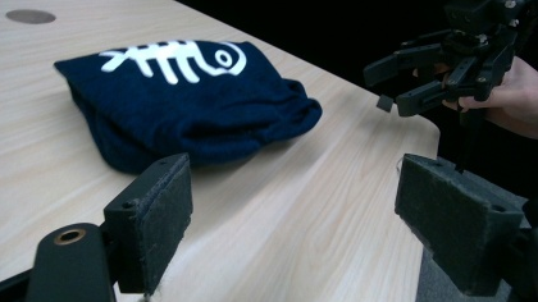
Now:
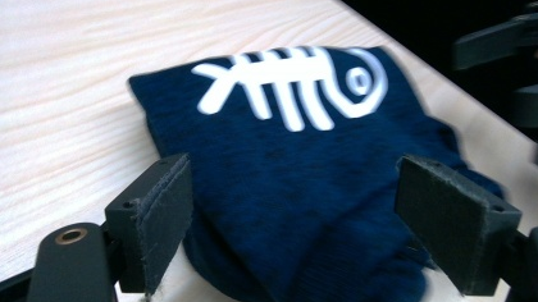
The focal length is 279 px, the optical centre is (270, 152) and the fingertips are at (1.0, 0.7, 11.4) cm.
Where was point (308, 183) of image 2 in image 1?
[179, 106]
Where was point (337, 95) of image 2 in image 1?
[204, 64]
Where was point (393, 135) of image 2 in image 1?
[252, 86]
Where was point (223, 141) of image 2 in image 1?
[119, 86]
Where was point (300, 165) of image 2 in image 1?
[174, 99]
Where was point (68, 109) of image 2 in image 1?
[12, 97]
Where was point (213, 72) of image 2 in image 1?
[112, 54]
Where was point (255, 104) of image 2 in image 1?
[142, 69]
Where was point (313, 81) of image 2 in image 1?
[185, 57]
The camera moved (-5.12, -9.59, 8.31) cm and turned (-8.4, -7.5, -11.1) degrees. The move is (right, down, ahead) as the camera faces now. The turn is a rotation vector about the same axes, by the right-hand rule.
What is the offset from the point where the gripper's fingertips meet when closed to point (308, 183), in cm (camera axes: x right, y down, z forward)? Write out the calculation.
In image 1: (179, 106)
Lens distortion: small
Corrected for the turn = (179, 106) rotated by (8.4, 7.5, 11.1) degrees = (230, 51)
Shift in y = 51 - 183 = -132 px
Pixels from centre = 51 - 152 = -101 px
Depth = (focal length * move down - pixels from centre * move ahead) / shift = (279 * (-9.59) - (-101) * 8.31) / (-132) = (-2675.61 - (-839.31)) / (-132) = -1836.3 / (-132) = 13.9 cm
Right of the camera = (x - centre x) * depth / focal length = (308 - 270) * 13.9 / 279 = 1.9 cm
Down from the camera = (y - centre y) * depth / focal length = (183 - 152) * 13.9 / 279 = 1.5 cm
Offset = (right, down, depth) - fingertips = (1.9, 1.5, 13.9) - (1.0, 0.7, 11.4) = (0.9, 0.8, 2.5) cm
If I closed now, would that point be between the fingertips? no
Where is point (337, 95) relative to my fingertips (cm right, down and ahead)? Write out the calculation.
In image 1: (204, 64)
Lens distortion: small
Corrected for the turn = (204, 64) rotated by (8.4, 7.5, 11.1) degrees = (261, 11)
Shift in y = 11 - 95 = -84 px
Pixels from centre = 11 - 152 = -141 px
Depth = (focal length * move down - pixels from centre * move ahead) / shift = (279 * (-9.59) - (-141) * 8.31) / (-84) = (-2675.61 - (-1171.71)) / (-84) = -1503.9 / (-84) = 17.9 cm
Right of the camera = (x - centre x) * depth / focal length = (337 - 270) * 17.9 / 279 = 4.3 cm
Down from the camera = (y - centre y) * depth / focal length = (95 - 152) * 17.9 / 279 = -3.7 cm
Offset = (right, down, depth) - fingertips = (4.3, -3.7, 17.9) - (1.0, 0.7, 11.4) = (3.3, -4.4, 6.5) cm
If I closed now, would that point be between the fingertips? no
